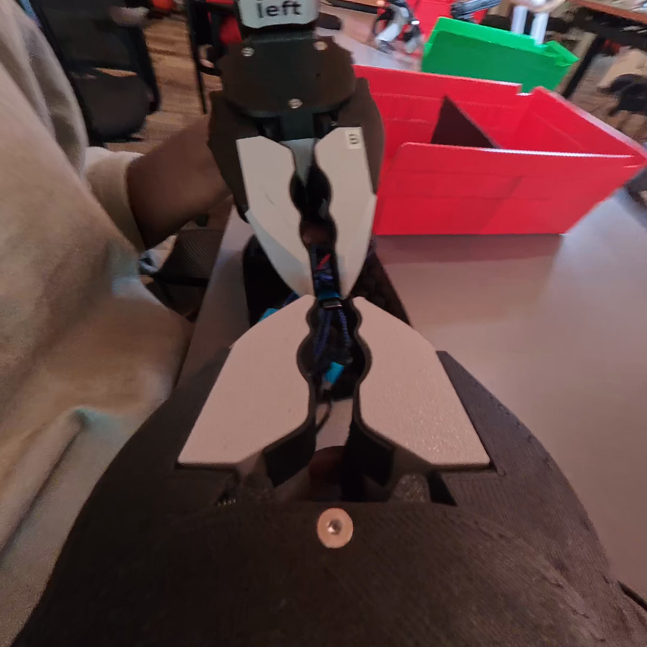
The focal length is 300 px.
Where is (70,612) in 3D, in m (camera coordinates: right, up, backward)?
(-0.036, -0.042, -0.046)

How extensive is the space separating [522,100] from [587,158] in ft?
0.70

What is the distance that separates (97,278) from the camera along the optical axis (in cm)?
21.4

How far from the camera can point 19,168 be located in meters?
0.16

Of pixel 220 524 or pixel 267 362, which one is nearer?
pixel 220 524

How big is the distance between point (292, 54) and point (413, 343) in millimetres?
174

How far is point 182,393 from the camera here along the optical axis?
8.1cm

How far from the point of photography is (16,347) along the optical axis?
0.495 ft

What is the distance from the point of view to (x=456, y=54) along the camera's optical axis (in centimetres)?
61.2

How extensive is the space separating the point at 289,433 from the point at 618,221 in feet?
1.91

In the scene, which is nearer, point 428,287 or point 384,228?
point 428,287

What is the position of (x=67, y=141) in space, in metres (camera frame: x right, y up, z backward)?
(-0.195, 0.139, -0.238)

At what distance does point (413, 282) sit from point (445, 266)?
0.160ft

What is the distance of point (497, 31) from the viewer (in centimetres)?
70.5

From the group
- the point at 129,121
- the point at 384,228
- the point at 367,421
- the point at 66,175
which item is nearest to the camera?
the point at 367,421

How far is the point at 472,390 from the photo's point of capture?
8.0cm

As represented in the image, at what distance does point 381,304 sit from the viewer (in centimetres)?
24.9
